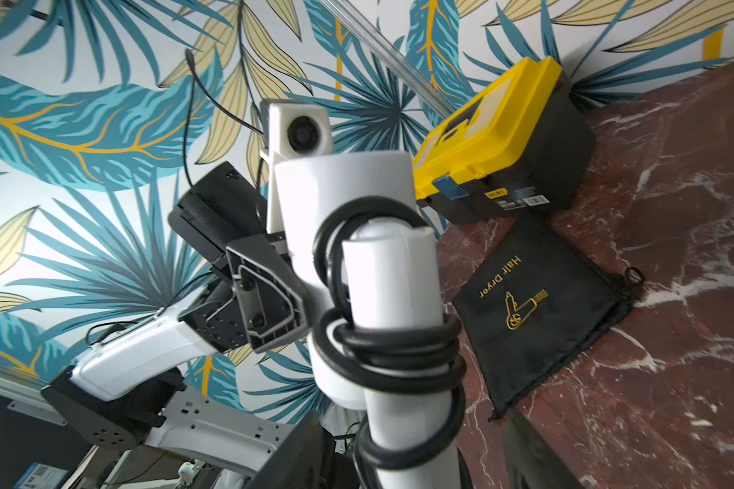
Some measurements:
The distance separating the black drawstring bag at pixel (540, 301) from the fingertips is 374mm.
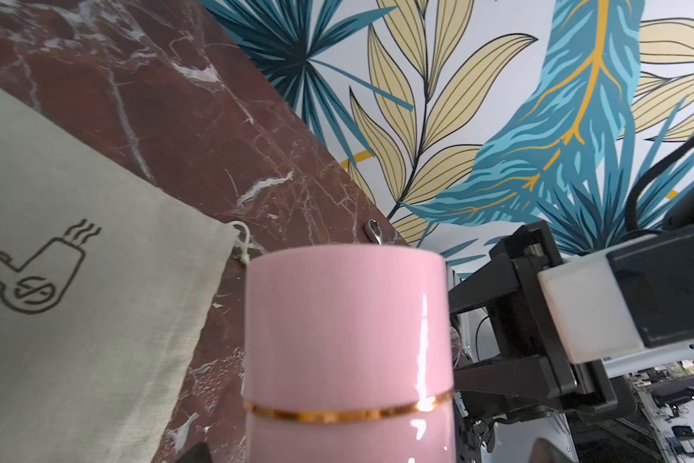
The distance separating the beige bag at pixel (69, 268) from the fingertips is 243mm.
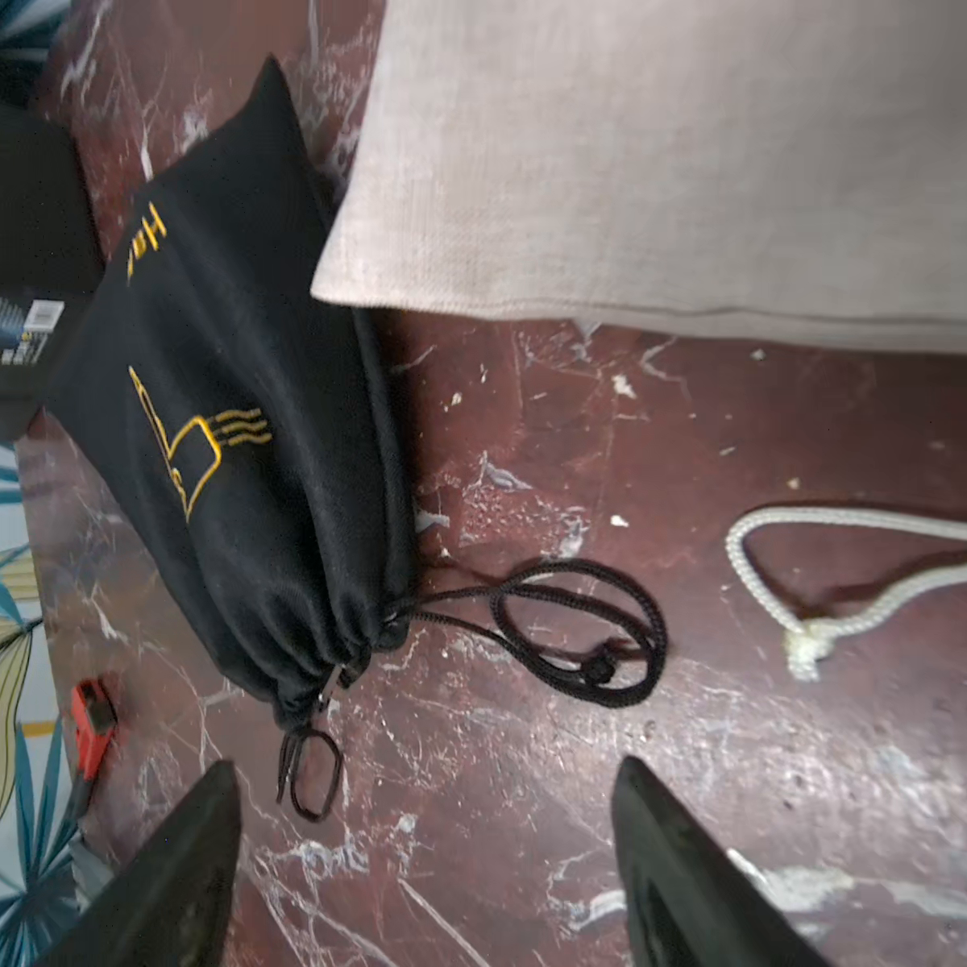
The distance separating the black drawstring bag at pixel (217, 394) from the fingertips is 162mm.
